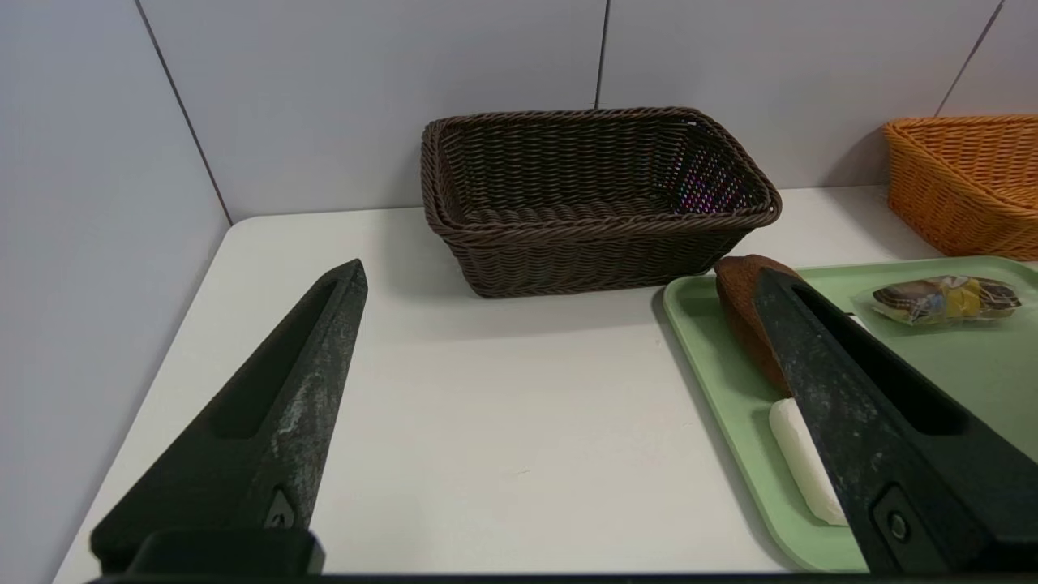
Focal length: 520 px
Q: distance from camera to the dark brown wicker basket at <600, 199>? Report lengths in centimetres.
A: 59.2 centimetres
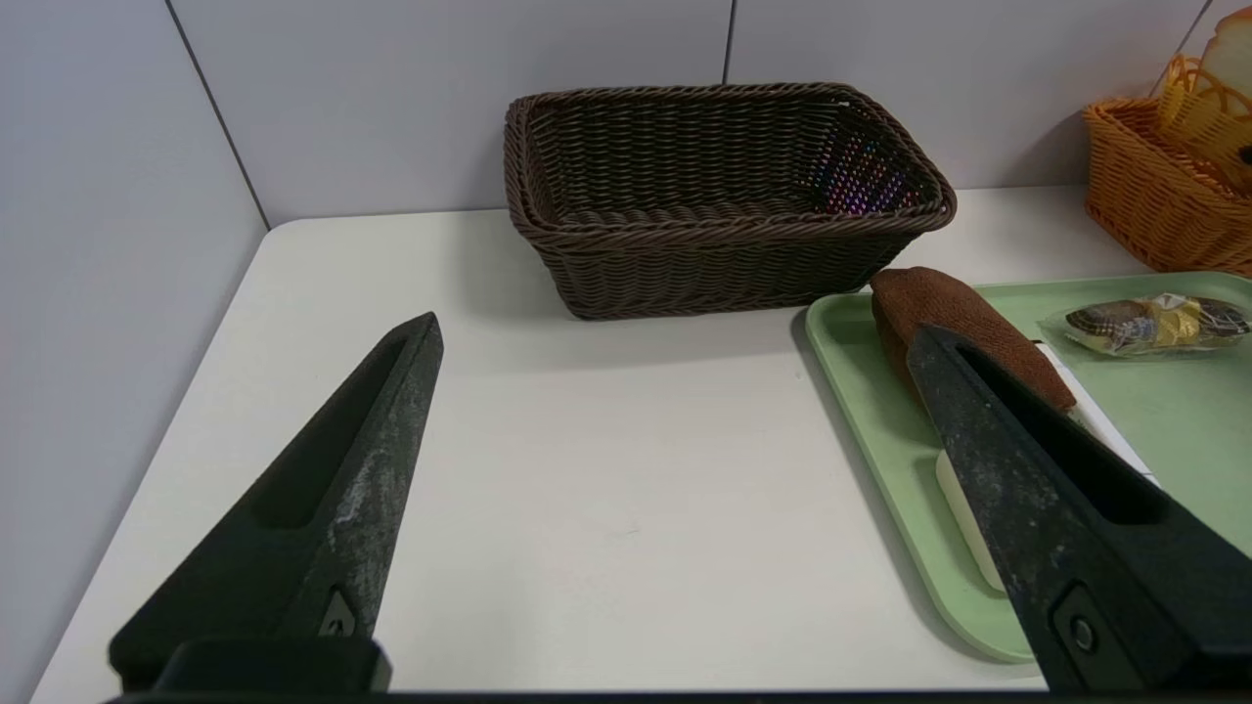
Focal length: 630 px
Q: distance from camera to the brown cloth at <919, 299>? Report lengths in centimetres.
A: 40.3 centimetres
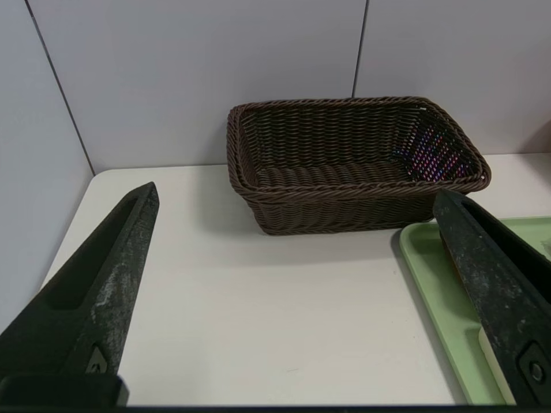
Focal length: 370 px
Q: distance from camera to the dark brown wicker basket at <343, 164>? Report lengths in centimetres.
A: 58.2 centimetres
